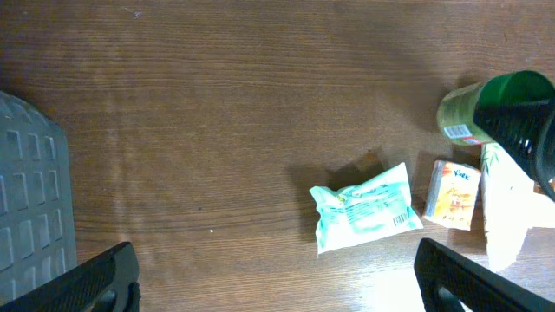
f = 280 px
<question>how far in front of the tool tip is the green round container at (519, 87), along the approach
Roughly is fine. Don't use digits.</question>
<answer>Seven inches</answer>
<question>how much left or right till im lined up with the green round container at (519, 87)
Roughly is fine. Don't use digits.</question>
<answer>Right by nine inches</answer>
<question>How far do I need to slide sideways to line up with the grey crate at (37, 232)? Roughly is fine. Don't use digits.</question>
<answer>Left by eight inches</answer>
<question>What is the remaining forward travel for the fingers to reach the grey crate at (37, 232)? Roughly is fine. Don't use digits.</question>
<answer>Four inches</answer>
